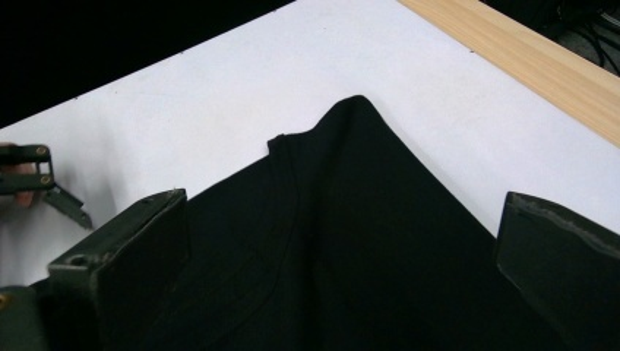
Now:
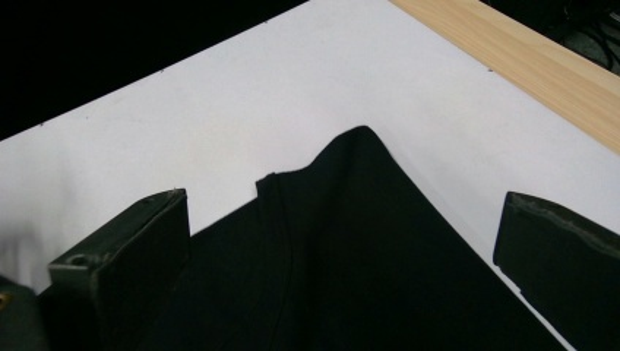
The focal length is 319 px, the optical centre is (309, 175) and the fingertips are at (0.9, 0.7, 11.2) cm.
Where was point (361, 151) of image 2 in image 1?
[357, 116]
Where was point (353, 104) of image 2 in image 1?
[351, 79]
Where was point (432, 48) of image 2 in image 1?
[422, 34]
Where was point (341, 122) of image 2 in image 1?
[340, 93]
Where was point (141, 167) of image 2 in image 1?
[167, 132]
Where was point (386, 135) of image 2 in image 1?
[380, 103]
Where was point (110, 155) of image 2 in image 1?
[139, 123]
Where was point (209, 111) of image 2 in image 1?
[225, 86]
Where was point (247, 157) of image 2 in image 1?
[260, 122]
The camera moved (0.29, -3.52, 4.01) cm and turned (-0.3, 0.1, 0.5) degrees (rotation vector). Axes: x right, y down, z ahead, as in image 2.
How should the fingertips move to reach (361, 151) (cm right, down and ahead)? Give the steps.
Same point in image 1: (357, 116)
Lens distortion: small
Without the rotation = (357, 116) rotated by (0.3, -0.1, -0.5) degrees = (356, 114)
Shift in y = 114 - 151 = -37 px
Pixels from centre = 114 - 175 = -61 px
Depth = (focal length * move down - pixels from centre * move ahead) / shift = (319 * (-3.52) - (-61) * 4.01) / (-37) = (-1122.88 - (-244.61)) / (-37) = -878.27 / (-37) = 23.7 cm
Right of the camera = (x - centre x) * depth / focal length = (361 - 309) * 23.7 / 319 = 3.9 cm
Down from the camera = (y - centre y) * depth / focal length = (151 - 175) * 23.7 / 319 = -1.8 cm
From the fingertips = (right, down, depth) - fingertips = (3.9, -1.8, 23.7) - (0.9, 0.7, 11.2) = (3.0, -2.5, 12.5) cm
If I closed now, would that point be between the fingertips? no
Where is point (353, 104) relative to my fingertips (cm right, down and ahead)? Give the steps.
Same point in image 1: (351, 79)
Lens distortion: small
Without the rotation = (351, 79) rotated by (0.3, -0.1, -0.5) degrees = (350, 77)
Shift in y = 77 - 104 = -27 px
Pixels from centre = 77 - 175 = -98 px
Depth = (focal length * move down - pixels from centre * move ahead) / shift = (319 * (-3.52) - (-98) * 4.01) / (-27) = (-1122.88 - (-392.98)) / (-27) = -729.9 / (-27) = 27.0 cm
Right of the camera = (x - centre x) * depth / focal length = (353 - 309) * 27.0 / 319 = 3.7 cm
Down from the camera = (y - centre y) * depth / focal length = (104 - 175) * 27.0 / 319 = -6.0 cm
From the fingertips = (right, down, depth) - fingertips = (3.7, -6.0, 27.0) - (0.9, 0.7, 11.2) = (2.8, -6.7, 15.8) cm
If I closed now, would that point be between the fingertips? no
